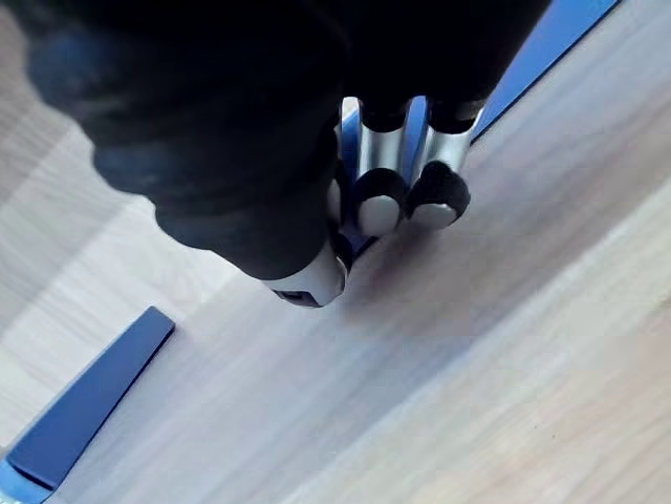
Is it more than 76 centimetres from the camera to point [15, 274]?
no
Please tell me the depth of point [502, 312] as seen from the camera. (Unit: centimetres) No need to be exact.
8 centimetres
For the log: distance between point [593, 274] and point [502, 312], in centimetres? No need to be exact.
2 centimetres
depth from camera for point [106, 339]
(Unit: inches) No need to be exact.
16 inches
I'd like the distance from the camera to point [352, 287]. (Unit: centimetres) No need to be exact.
16 centimetres
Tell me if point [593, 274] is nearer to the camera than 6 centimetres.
no
